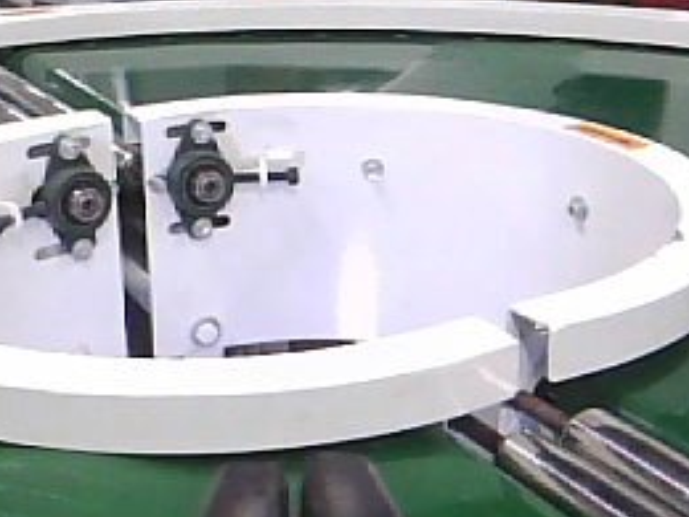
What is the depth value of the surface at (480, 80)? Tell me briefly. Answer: Somewhere near 1424 mm.
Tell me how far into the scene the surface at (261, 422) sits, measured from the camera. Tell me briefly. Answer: It's 626 mm away.
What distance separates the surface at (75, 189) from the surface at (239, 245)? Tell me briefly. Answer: I'd say 172 mm.
